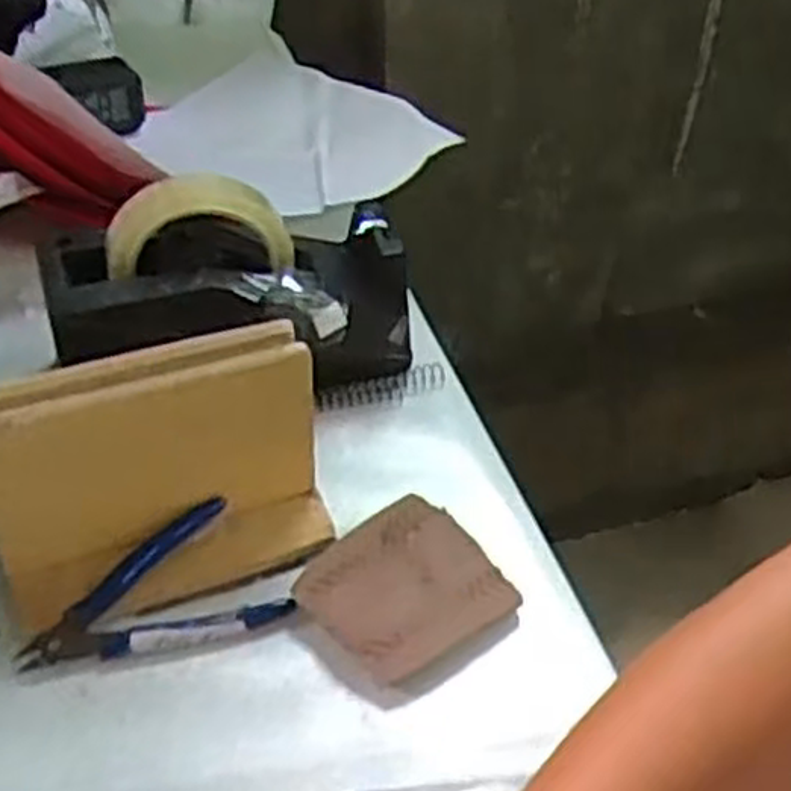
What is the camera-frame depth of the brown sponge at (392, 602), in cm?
54.7
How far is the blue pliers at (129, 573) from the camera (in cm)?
51.8
